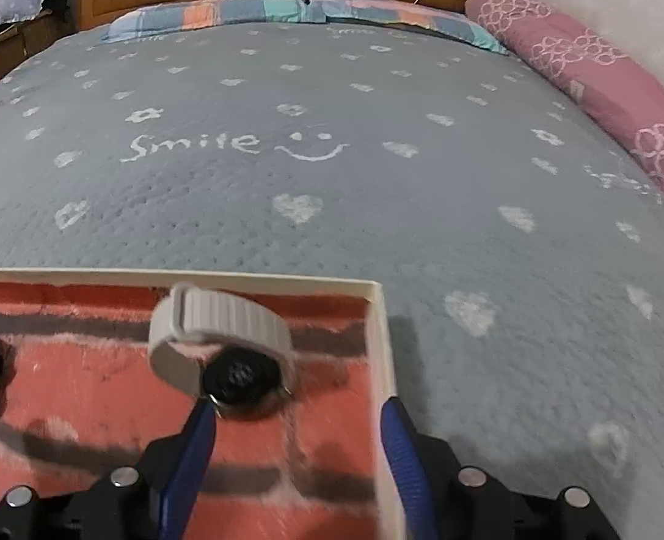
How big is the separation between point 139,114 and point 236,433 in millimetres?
448

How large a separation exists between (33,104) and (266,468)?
30.29 inches

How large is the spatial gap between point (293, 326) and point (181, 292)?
0.083m

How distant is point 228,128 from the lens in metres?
0.396

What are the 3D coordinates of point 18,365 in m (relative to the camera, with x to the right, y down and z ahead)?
(-0.194, 0.055, 0.169)

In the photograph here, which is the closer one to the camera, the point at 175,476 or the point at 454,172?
the point at 175,476

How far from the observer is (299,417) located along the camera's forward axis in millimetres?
176

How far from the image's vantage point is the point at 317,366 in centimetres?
19.7

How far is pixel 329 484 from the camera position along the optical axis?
154 millimetres

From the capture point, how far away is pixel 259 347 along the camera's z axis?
0.492ft

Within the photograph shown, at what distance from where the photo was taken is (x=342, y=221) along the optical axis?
291 mm

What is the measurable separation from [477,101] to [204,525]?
0.665m

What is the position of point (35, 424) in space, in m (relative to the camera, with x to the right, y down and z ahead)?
(-0.163, 0.082, 0.147)

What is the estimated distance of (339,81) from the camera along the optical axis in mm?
547

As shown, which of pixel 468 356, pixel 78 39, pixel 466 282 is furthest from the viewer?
pixel 78 39

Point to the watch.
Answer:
(228, 354)

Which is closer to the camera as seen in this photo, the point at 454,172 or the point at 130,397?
the point at 130,397

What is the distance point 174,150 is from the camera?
1.166ft
